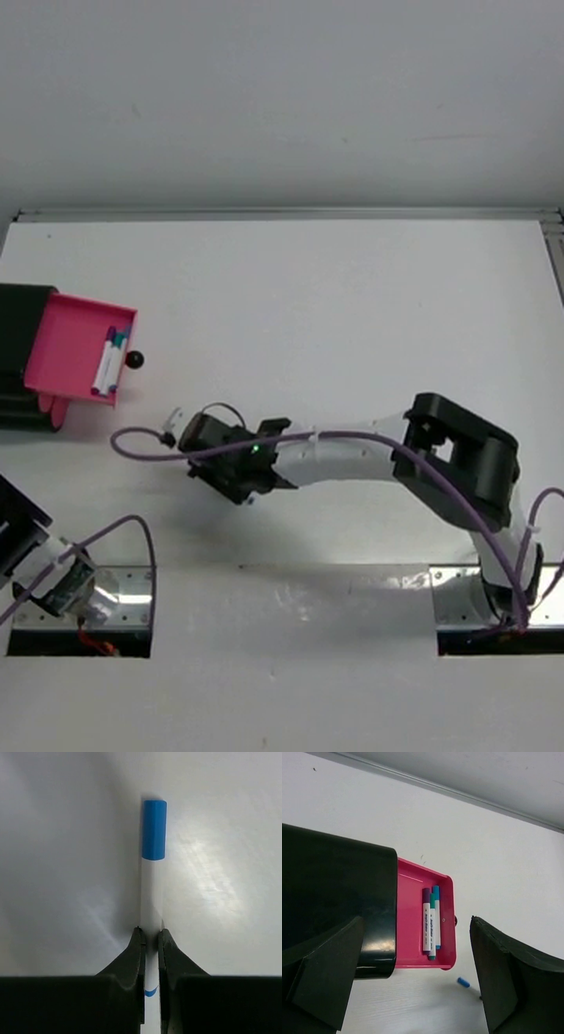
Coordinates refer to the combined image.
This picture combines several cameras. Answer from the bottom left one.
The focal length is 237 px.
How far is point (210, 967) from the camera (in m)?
0.16
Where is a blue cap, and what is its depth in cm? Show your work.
Pixel: (154, 830)
Edge pixels: (153, 860), (154, 799)
Span in pixels = sqrt((154 - 153)**2 + (860 - 799)**2) = 61 px
Actual span ~ 2.9 cm
Depth = focal length * actual span / span in pixels = 237 * 2.9 / 61 = 11.3 cm
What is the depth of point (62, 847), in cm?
12.9
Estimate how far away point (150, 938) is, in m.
0.14
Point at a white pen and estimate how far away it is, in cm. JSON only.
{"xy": [152, 890], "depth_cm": 13.0}
